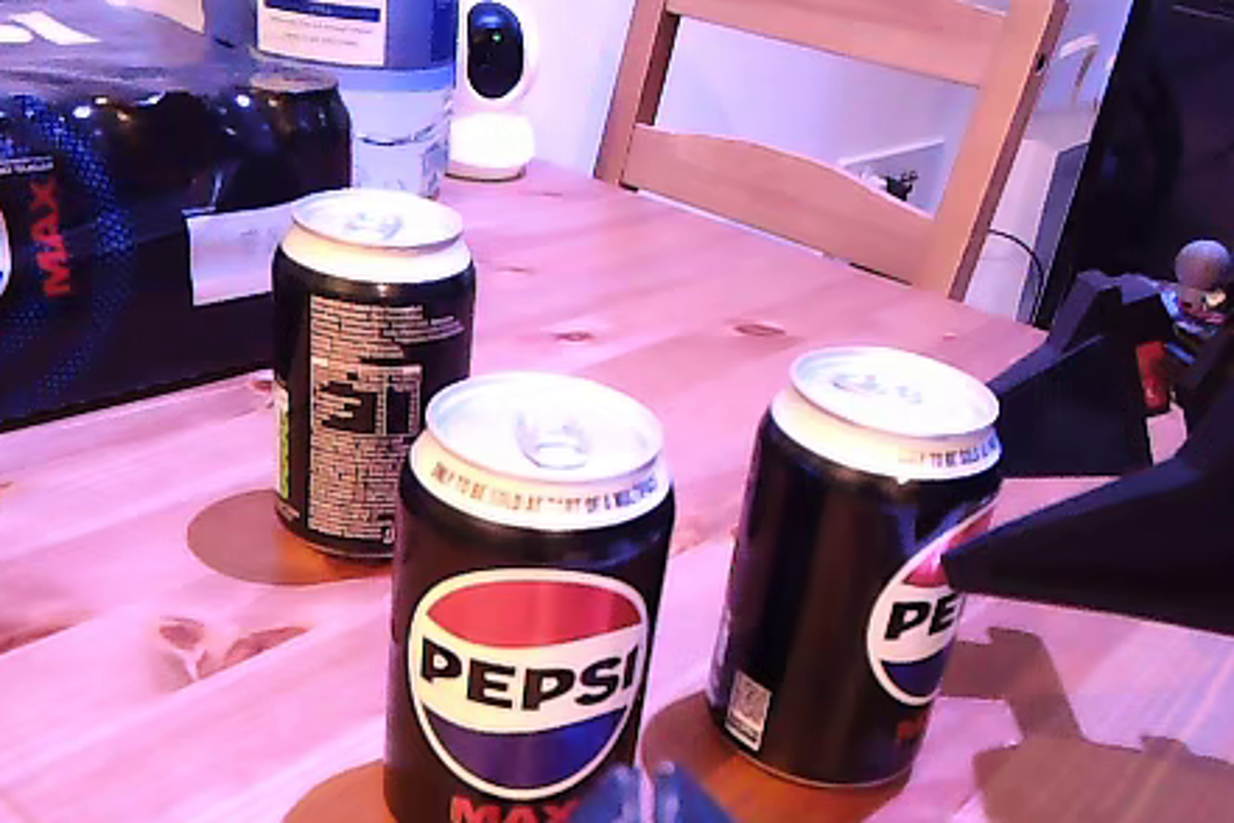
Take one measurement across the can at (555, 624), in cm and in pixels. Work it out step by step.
Actual span ~ 6.0 cm
Opposite edges: (393, 612), (653, 632)
Span in the image = sqrt((653 - 393)**2 + (632 - 612)**2) = 261 px
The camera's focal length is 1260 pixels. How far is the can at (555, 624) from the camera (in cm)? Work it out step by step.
Depth = focal length * actual span / span in the image = 1260 * 6.0 / 261 = 29.0 cm
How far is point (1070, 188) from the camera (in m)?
1.933
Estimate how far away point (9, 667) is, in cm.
36.8
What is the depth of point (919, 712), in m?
0.352
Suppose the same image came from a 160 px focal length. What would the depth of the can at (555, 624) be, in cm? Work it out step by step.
Depth = focal length * actual span / span in the image = 160 * 6.0 / 261 = 3.7 cm
